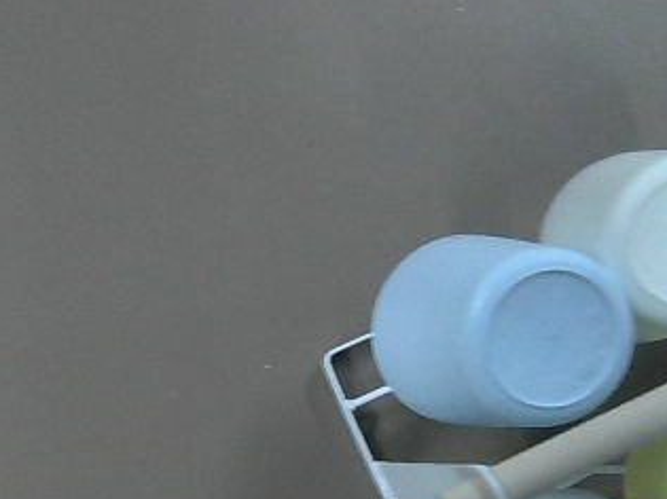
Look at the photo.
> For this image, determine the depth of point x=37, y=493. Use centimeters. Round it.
43 centimeters
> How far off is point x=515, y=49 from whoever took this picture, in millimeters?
511 millimeters
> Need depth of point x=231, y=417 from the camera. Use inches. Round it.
18 inches
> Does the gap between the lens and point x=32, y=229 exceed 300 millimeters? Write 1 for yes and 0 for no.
1
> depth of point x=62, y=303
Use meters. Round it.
0.45 meters
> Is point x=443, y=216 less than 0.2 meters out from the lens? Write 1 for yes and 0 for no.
0
